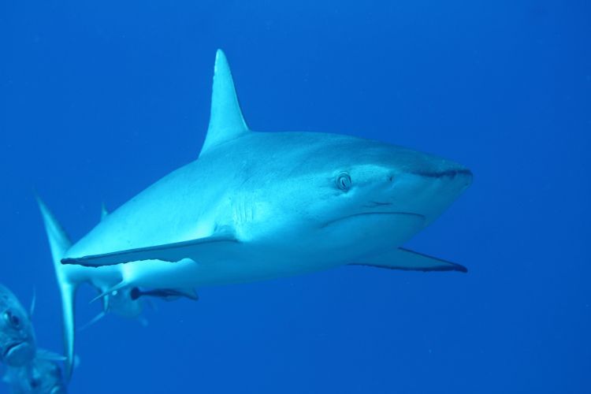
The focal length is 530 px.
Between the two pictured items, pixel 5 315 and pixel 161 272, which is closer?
pixel 161 272

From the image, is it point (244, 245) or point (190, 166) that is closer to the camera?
point (244, 245)

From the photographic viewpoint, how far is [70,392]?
18531 mm

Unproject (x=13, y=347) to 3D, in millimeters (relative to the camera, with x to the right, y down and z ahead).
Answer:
(-2464, 1313, 4652)

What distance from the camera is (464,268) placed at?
150 inches

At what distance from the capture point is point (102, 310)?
518cm

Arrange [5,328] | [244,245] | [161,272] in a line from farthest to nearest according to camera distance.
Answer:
[5,328] → [161,272] → [244,245]

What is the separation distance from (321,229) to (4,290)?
393 cm

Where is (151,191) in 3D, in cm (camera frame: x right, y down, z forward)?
(-113, -5, 418)

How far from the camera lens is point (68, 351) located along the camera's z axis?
15.1ft

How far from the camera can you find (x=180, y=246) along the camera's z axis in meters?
2.93

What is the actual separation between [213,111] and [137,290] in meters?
1.65

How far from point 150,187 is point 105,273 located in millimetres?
799

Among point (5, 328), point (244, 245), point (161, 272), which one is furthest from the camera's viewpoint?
point (5, 328)

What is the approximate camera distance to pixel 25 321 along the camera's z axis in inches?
192

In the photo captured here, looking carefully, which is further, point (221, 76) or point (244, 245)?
point (221, 76)

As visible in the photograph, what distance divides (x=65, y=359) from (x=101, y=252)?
3.94ft

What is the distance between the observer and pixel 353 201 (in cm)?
243

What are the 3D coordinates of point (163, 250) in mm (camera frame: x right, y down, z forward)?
(-729, 294, 2938)

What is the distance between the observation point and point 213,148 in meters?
4.37

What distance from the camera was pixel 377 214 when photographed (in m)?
2.48

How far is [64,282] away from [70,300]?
0.17 meters

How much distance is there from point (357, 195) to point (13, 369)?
4.70 metres
